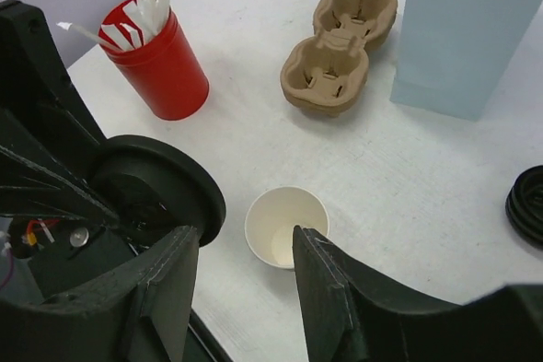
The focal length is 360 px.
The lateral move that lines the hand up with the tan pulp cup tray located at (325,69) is 11.5 centimeters right.
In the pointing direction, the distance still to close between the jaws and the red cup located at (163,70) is 33.9 centimeters.
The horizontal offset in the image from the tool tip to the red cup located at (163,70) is 10.9 centimeters left.
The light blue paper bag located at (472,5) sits 32.9 centimeters from the camera.
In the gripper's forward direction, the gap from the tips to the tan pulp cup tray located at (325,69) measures 36.7 centimeters.
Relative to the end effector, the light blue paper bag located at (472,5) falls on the right.
